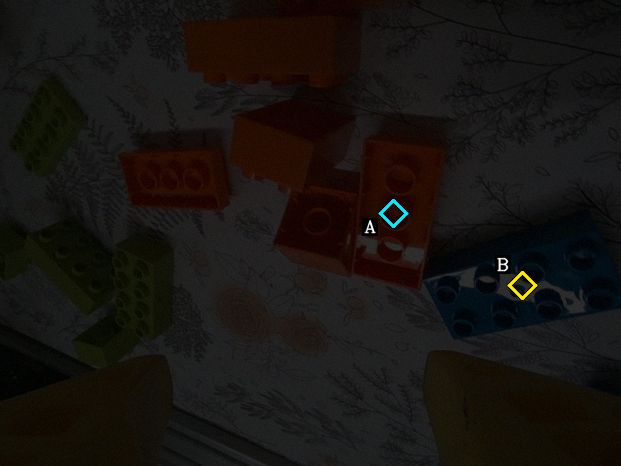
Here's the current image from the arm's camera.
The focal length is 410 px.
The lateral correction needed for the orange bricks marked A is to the right.
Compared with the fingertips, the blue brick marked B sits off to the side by 9 cm to the right.
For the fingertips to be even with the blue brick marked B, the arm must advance 6 cm.
